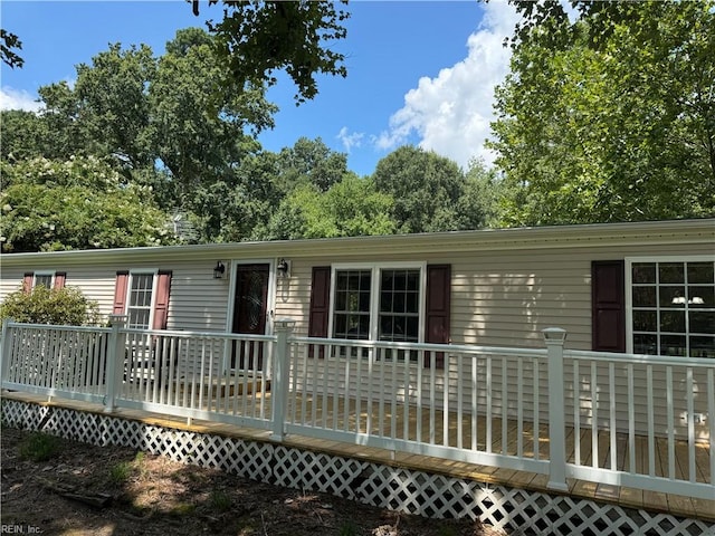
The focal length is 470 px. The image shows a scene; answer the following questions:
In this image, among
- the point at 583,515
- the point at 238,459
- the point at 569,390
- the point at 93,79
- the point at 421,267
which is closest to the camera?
the point at 583,515

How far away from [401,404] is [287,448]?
2488mm

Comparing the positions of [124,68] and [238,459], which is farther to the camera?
[124,68]

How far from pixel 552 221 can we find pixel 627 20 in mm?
8872

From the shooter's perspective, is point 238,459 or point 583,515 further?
point 238,459

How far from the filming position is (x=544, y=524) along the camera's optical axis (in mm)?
3217

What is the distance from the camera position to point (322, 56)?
549 cm

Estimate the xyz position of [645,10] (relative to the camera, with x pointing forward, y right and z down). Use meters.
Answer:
(7.89, 4.79, -4.28)

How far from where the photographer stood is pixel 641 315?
5207mm

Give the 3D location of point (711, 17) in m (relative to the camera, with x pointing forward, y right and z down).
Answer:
(9.12, 6.81, -4.83)

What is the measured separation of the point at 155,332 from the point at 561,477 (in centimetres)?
397

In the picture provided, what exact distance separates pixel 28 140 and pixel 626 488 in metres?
26.5

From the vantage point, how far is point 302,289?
7.45 m

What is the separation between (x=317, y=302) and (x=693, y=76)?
8.98 metres

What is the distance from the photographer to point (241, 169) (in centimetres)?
2206

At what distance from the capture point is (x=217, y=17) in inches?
204

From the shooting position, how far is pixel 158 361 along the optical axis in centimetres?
486

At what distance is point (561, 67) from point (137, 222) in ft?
45.1

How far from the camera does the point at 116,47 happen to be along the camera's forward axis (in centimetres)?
2122

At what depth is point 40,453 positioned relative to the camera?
4824 mm

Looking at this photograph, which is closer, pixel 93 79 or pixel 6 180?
pixel 6 180

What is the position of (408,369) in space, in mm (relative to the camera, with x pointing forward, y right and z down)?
(3746, 402, 799)

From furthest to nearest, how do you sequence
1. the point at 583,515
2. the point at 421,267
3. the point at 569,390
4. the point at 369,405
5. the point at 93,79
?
the point at 93,79 → the point at 421,267 → the point at 569,390 → the point at 369,405 → the point at 583,515
